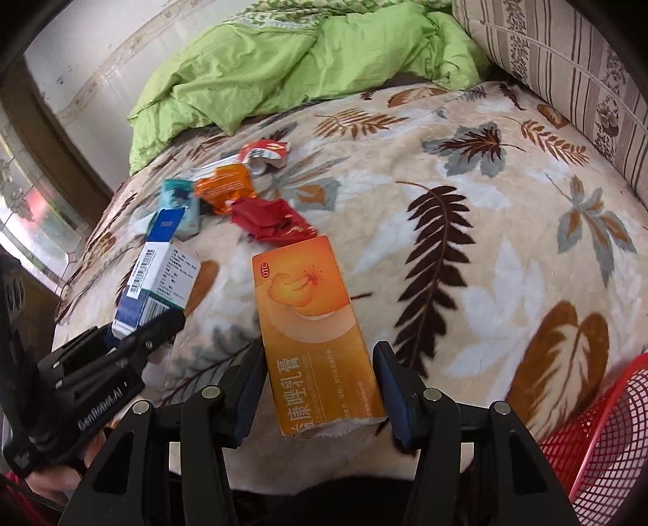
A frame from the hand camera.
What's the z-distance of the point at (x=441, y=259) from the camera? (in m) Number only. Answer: 0.171
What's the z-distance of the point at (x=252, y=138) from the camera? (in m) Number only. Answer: 0.427
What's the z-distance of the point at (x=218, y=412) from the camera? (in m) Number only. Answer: 0.070
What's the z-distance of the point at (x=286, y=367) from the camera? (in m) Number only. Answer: 0.104
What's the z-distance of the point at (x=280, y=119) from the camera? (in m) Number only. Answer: 0.458
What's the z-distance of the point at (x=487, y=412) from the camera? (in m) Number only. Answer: 0.064
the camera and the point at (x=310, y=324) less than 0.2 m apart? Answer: yes
